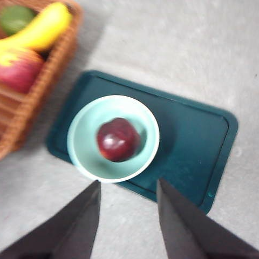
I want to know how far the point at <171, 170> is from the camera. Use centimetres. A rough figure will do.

around 35cm

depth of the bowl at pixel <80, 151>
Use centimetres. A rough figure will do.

around 33cm

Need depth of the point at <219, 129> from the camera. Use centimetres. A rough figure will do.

around 36cm

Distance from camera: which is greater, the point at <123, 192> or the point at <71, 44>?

the point at <71, 44>

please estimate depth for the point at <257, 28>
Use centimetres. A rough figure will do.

around 41cm

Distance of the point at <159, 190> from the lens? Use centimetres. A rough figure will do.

around 11cm

